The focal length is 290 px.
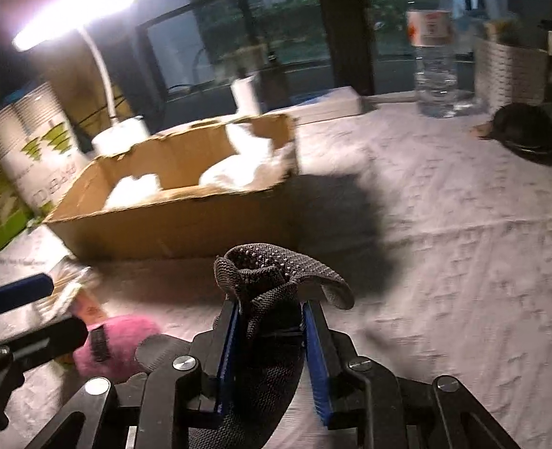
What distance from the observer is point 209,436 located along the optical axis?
0.085 m

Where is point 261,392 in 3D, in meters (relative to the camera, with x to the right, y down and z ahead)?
(-0.005, 0.063, 0.097)

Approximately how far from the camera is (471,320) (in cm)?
14.6

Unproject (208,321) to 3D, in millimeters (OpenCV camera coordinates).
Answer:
(-48, 68, 195)

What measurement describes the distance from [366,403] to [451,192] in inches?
9.13

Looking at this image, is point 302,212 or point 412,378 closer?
point 412,378

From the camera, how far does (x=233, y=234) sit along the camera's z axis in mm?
216

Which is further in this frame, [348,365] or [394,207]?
[394,207]

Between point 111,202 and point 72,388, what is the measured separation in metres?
0.205

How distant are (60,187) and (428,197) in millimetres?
514

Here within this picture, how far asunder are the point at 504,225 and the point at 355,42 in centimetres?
40.3

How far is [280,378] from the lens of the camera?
10.2 centimetres

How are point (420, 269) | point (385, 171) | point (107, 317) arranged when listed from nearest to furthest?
point (420, 269) < point (107, 317) < point (385, 171)

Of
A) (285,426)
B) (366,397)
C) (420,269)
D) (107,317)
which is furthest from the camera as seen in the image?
(107,317)

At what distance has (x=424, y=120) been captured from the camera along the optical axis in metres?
0.350

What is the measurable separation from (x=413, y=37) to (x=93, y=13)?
0.396 meters

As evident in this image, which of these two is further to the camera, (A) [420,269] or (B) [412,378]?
(A) [420,269]

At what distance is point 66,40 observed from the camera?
369 millimetres

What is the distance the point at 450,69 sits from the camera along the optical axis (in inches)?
11.88

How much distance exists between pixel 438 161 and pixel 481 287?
0.524 ft

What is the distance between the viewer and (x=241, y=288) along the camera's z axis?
0.115m

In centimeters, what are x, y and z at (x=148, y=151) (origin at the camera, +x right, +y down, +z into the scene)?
(-15.0, -8.7, 31.6)

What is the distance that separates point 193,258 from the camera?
0.246 metres
